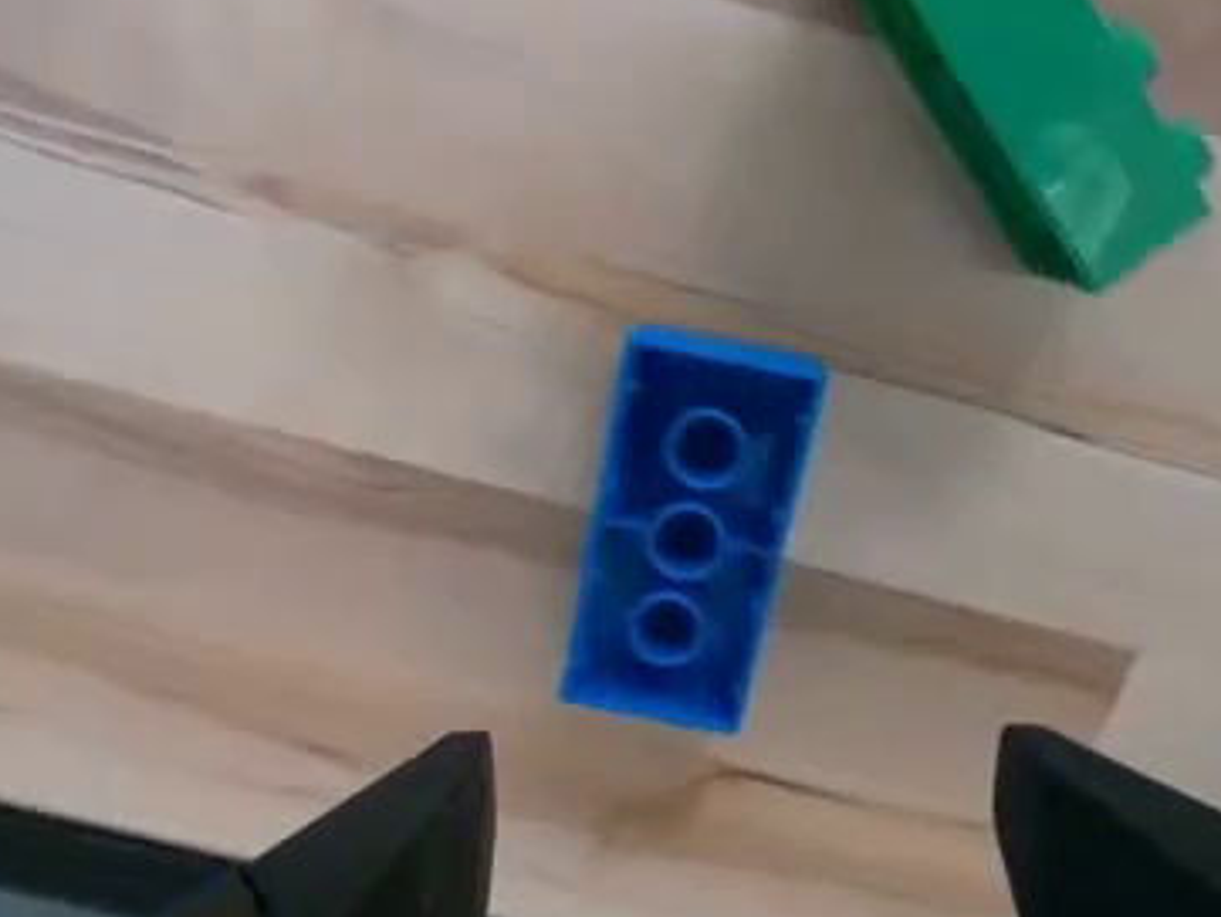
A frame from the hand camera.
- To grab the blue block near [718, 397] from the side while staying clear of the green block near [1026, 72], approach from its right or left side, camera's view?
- Left
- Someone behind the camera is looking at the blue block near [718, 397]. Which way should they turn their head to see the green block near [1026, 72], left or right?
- Right
